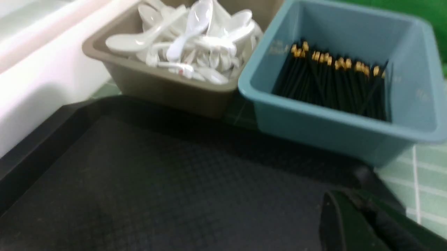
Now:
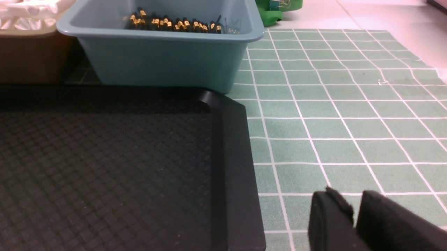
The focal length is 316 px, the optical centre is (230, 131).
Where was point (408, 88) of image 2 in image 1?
out of view
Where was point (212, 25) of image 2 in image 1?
[376, 69]
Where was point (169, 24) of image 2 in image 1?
[329, 62]
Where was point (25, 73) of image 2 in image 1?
[200, 107]
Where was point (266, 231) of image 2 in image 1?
out of view
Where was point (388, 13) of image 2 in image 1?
out of view
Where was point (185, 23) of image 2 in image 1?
[346, 62]
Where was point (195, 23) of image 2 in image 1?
[357, 64]
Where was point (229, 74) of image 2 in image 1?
[390, 155]
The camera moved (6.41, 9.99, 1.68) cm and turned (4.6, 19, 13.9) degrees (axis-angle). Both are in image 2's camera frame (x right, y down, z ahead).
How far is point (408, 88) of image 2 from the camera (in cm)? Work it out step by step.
In image 1: out of view, so can't triangulate
Depth ≈ 44.4 cm
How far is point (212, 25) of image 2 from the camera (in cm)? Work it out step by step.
In image 1: (376, 69)
Lens distortion: small
Without the rotation = (376, 69) rotated by (-4.6, -19, -13.9) degrees = (248, 81)
Parallax in y = 81 − 25 = 56 px
Pixels from centre = 81 − 131 = -50 px
Depth = (focal length × move down − pixels from centre × move ahead) / parallax = (316 × 9.99 − (-50) × 1.68) / 56 = (3156.84 − (-84)) / 56 = 3240.84 / 56 = 57.9 cm
